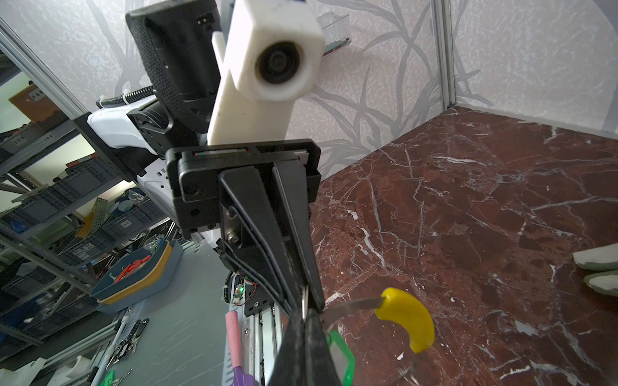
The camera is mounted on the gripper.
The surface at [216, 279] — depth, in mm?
615
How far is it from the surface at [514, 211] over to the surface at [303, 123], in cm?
56.4
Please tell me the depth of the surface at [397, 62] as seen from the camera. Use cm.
69.3
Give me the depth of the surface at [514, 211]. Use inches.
15.2
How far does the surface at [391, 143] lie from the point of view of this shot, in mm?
722
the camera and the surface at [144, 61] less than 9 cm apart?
no
